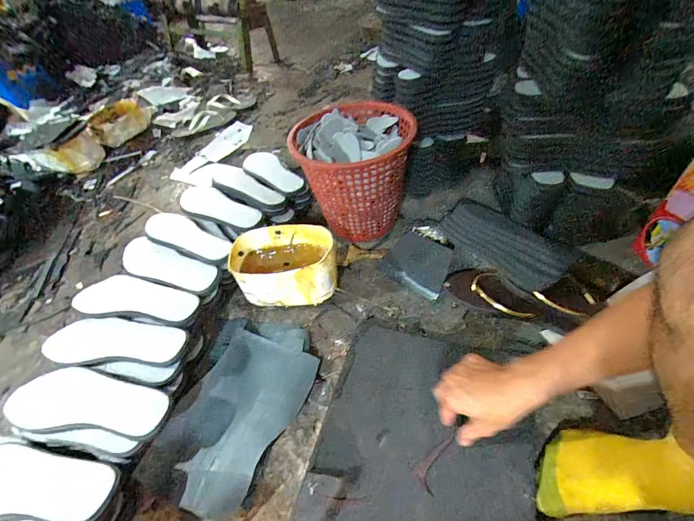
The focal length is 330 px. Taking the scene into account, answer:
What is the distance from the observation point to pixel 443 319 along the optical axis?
631mm

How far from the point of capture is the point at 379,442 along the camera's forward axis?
19.41 inches

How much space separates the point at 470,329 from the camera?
2.013 feet

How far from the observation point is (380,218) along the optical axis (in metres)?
0.750

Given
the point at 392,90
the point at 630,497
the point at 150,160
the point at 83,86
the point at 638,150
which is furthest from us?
the point at 83,86

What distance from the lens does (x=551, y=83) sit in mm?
526

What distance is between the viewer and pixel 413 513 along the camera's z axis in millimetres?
435

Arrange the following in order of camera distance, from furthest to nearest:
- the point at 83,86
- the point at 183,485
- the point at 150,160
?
the point at 83,86 → the point at 150,160 → the point at 183,485

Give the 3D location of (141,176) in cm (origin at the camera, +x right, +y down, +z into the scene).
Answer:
(-69.0, -28.4, 109.5)

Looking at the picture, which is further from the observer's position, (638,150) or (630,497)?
(638,150)

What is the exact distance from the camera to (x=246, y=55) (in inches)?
57.49

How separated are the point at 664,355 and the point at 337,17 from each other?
7.935 feet

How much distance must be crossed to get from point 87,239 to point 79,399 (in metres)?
0.557

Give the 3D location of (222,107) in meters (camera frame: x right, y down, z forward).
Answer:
(-0.499, -0.615, 1.307)

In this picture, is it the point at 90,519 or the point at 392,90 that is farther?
the point at 392,90

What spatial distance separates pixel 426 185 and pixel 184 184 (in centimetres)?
76.2

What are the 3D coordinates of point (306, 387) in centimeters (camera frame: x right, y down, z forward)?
(-7.1, 22.0, 56.5)

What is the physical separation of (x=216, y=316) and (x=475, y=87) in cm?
72.8

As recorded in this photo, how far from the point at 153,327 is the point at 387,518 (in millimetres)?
493

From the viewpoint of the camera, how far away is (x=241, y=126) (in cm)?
123.3

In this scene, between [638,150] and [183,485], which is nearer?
[183,485]

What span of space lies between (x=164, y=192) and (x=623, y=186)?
3.884ft

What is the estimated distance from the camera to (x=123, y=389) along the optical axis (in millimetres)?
509
